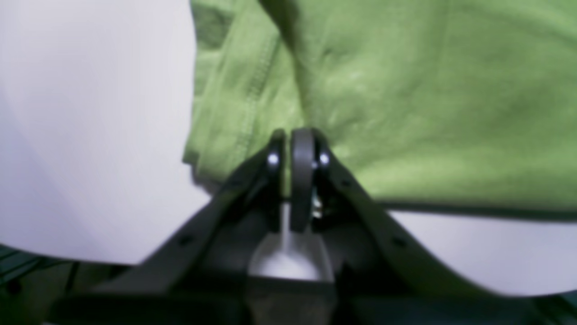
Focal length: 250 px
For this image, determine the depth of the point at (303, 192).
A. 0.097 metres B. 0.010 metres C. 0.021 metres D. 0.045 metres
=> A
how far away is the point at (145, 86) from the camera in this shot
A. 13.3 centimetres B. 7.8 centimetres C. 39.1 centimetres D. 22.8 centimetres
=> A
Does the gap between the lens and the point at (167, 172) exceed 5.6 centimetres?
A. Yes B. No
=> A
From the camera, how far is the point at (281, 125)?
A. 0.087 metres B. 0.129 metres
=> B
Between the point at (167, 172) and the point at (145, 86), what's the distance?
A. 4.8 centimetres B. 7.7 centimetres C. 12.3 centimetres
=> A
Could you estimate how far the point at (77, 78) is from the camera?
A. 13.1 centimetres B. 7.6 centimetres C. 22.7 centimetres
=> A
